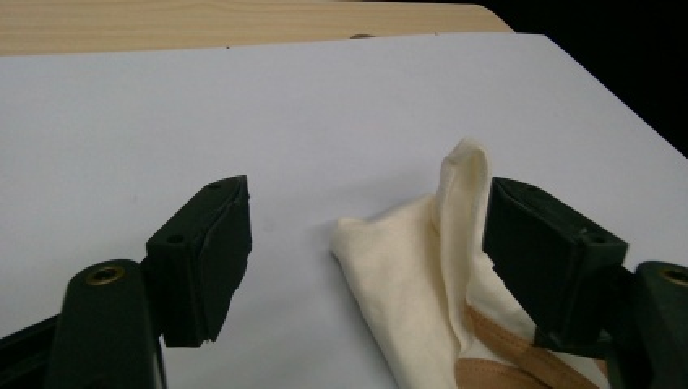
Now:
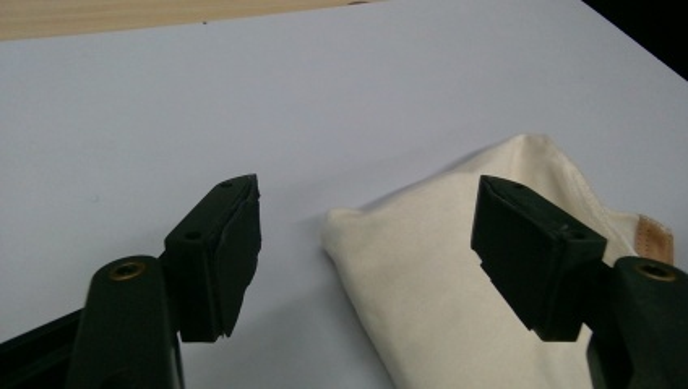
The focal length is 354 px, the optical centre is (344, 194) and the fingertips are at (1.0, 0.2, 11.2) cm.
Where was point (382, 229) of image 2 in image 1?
[386, 236]
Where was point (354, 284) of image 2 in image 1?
[358, 282]
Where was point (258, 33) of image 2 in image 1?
[275, 59]
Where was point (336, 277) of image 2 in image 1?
[341, 276]
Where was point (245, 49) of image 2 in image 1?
[263, 73]
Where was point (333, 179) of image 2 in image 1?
[340, 191]
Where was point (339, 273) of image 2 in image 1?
[345, 272]
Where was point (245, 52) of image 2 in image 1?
[262, 76]
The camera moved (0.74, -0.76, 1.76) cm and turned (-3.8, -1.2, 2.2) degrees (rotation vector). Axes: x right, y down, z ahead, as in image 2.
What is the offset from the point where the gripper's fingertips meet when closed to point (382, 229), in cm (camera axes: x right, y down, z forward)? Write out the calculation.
Same point in image 1: (386, 236)
Lens distortion: small
Without the rotation = (386, 236) rotated by (3.8, 1.2, -2.2) degrees = (394, 211)
Shift in y = 211 - 229 = -18 px
Pixels from centre = 211 - 194 = 17 px
Depth = (focal length * move down - pixels from centre * move ahead) / shift = (354 * (-0.76) - 17 * 1.76) / (-18) = (-269.04 - 29.92) / (-18) = -298.96 / (-18) = 16.6 cm
Right of the camera = (x - centre x) * depth / focal length = (382 - 344) * 16.6 / 354 = 1.8 cm
Down from the camera = (y - centre y) * depth / focal length = (229 - 194) * 16.6 / 354 = 1.6 cm
From the fingertips = (right, down, depth) - fingertips = (1.8, 1.6, 16.6) - (1.0, 0.2, 11.2) = (0.8, 1.4, 5.4) cm
Between the fingers? no
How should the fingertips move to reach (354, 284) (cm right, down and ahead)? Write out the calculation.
Same point in image 1: (358, 282)
Lens distortion: small
Without the rotation = (358, 282) rotated by (3.8, 1.2, -2.2) degrees = (368, 257)
Shift in y = 257 - 284 = -27 px
Pixels from centre = 257 - 194 = 63 px
Depth = (focal length * move down - pixels from centre * move ahead) / shift = (354 * (-0.76) - 63 * 1.76) / (-27) = (-269.04 - 110.88) / (-27) = -379.92 / (-27) = 14.1 cm
Right of the camera = (x - centre x) * depth / focal length = (354 - 344) * 14.1 / 354 = 0.4 cm
Down from the camera = (y - centre y) * depth / focal length = (284 - 194) * 14.1 / 354 = 3.6 cm
From the fingertips = (right, down, depth) - fingertips = (0.4, 3.6, 14.1) - (1.0, 0.2, 11.2) = (-0.6, 3.4, 2.9) cm
Between the fingers? no
